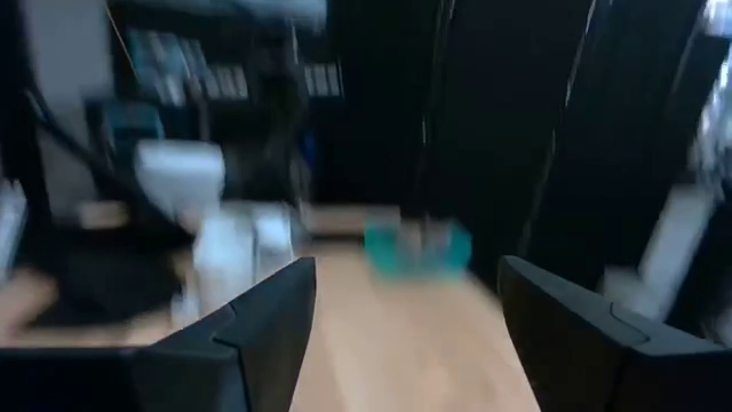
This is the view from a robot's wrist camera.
From the look of it, the spot at (530, 244) is 1.63 meters from the camera.
The spot at (483, 214) is at a depth of 1.54 meters.
The camera sees the spot at (475, 229) at a depth of 1.57 meters.
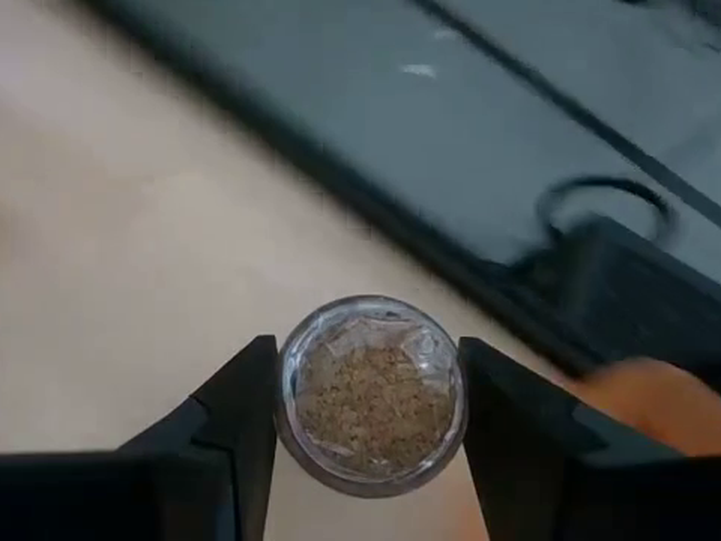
From the look of it, the spot at (508, 60) is 1.51 meters from the camera.
The spot at (597, 388) is at a depth of 0.25 meters.
The camera sees the spot at (597, 344) at a depth of 0.28 meters.
